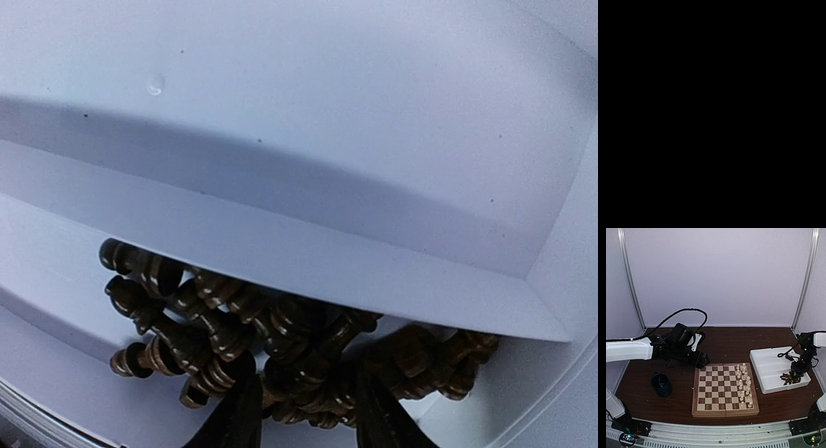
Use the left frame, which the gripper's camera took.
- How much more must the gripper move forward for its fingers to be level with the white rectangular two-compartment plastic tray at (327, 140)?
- 0.017 m
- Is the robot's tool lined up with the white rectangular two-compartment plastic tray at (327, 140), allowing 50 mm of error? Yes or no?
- no
